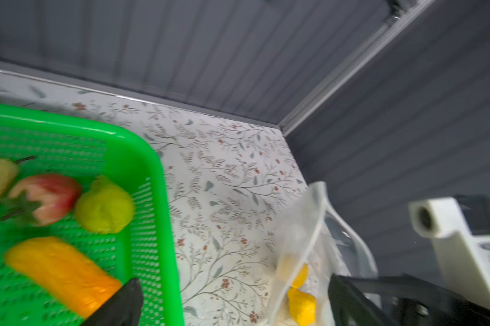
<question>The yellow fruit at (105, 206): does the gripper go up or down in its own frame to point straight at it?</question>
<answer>Down.</answer>
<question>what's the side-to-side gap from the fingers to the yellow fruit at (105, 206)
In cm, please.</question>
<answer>Left 16 centimetres.</answer>
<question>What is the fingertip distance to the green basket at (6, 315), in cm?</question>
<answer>28 centimetres.</answer>
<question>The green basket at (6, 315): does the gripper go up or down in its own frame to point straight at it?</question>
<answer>Down.</answer>
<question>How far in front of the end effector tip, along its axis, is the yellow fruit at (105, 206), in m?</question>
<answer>0.15 metres.</answer>
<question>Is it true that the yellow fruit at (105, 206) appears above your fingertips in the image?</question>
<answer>Yes.</answer>
